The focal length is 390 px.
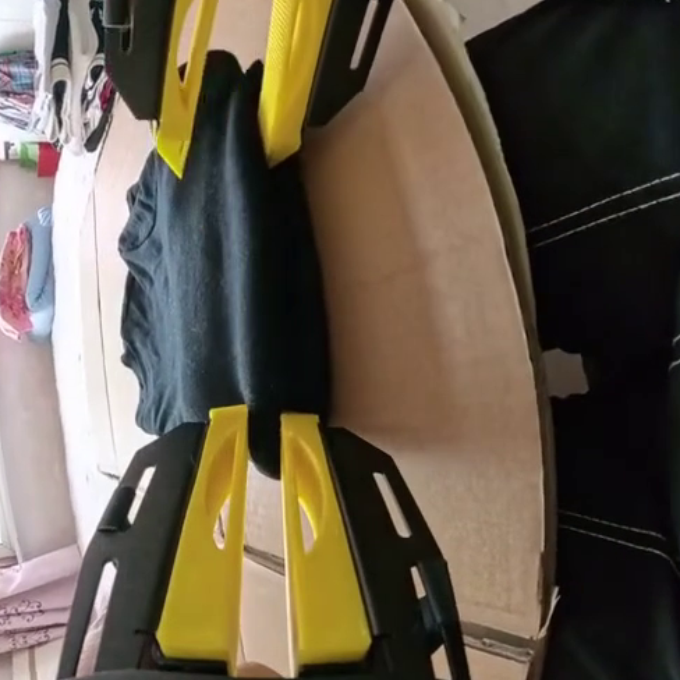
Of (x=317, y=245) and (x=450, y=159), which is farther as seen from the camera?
(x=317, y=245)

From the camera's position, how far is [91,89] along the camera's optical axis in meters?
0.731

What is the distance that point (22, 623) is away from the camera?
151.3cm

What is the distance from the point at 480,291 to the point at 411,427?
0.078 m

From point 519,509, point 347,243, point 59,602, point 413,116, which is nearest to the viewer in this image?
point 519,509

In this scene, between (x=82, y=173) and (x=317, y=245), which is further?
(x=82, y=173)

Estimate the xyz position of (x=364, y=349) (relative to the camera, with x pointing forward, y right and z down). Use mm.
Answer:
(231, 14, 5)

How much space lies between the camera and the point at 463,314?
7.34 inches

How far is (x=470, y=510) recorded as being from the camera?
7.15 inches

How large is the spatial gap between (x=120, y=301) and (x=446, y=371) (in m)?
0.677

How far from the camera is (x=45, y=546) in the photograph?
2.026 meters

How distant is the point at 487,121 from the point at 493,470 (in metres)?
0.161

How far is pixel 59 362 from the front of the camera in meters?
1.971

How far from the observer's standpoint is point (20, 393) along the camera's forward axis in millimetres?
2213

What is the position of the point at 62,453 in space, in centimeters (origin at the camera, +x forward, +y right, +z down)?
(230.0, -202.8, 78.4)

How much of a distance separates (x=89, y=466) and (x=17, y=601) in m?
1.562

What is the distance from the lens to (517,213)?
0.169 m

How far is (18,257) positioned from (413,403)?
2800 millimetres

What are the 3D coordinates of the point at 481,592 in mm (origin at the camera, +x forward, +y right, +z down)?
(174, 81, 126)

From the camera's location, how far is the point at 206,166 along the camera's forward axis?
0.238 metres

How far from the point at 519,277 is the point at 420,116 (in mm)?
99

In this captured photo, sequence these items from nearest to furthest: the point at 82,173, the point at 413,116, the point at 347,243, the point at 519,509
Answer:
the point at 519,509 < the point at 413,116 < the point at 347,243 < the point at 82,173

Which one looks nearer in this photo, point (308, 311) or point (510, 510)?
point (510, 510)
